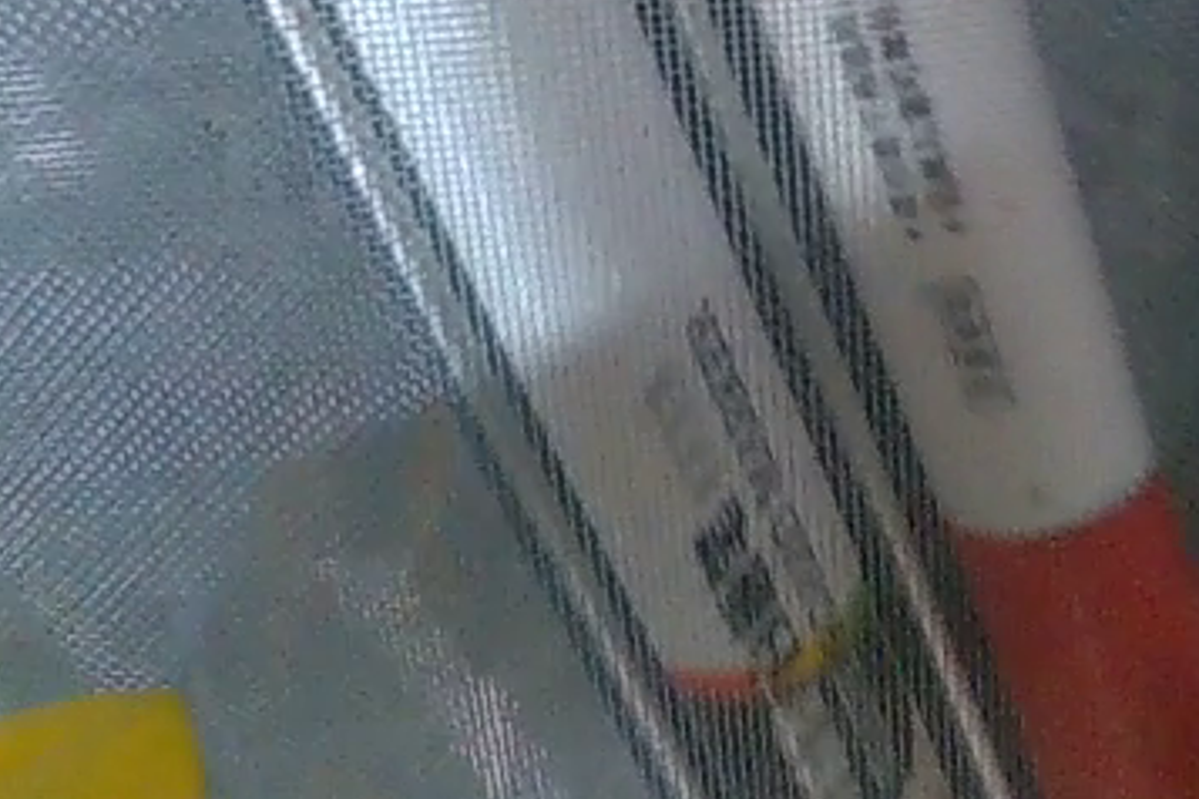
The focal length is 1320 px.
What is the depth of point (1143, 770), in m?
0.097
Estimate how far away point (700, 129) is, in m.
0.087
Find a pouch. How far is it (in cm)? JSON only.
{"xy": [18, 240], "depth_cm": 8.9}
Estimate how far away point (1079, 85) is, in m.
0.093
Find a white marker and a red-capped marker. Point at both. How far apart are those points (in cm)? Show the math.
White marker: pixel (555, 307), depth ~ 8.8 cm
Red-capped marker: pixel (1109, 710), depth ~ 9.6 cm
Gap across the image ~ 4.9 cm
Depth gap = 9.6 - 8.8 = 0.8 cm
Total distance = sqrt(gap across the image**2 + depth gap**2) = sqrt(4.9**2 + 0.8**2) = 5.0 cm
